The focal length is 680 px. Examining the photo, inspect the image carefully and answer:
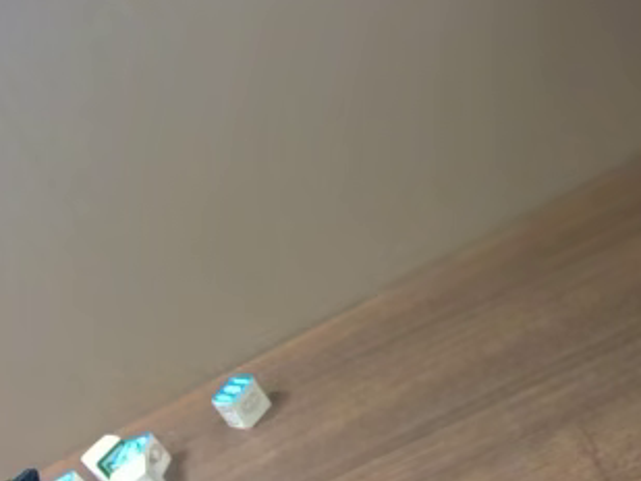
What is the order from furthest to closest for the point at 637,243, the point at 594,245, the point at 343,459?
the point at 594,245 > the point at 637,243 > the point at 343,459

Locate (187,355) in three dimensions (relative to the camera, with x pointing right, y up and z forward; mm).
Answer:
(-127, -113, 663)

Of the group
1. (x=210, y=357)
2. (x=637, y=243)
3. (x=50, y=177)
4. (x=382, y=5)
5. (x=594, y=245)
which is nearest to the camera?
(x=637, y=243)

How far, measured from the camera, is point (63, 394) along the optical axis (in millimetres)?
676

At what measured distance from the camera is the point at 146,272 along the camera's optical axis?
2.077ft

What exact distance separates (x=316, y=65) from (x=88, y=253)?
267 mm

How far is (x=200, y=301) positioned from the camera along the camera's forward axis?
64.5cm

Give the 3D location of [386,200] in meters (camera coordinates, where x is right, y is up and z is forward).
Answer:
(0.062, 0.036, 0.612)

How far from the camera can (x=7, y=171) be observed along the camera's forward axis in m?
0.600

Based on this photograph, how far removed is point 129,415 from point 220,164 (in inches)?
10.93

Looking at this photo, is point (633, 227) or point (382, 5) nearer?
point (633, 227)

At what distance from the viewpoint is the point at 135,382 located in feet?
2.206

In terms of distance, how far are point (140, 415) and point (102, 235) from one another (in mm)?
191

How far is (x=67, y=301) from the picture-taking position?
64.2cm

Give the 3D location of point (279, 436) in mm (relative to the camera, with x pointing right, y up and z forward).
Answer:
(-30, -148, 506)

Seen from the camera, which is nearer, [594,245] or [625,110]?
[594,245]

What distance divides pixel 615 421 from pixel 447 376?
0.444 ft

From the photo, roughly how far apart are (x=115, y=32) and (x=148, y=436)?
1.080ft

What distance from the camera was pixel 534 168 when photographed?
605 mm

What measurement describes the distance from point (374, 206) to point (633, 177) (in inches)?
9.00

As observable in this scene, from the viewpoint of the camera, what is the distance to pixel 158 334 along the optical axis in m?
0.655

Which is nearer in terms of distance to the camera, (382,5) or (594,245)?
(594,245)

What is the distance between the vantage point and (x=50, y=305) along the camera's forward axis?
643mm
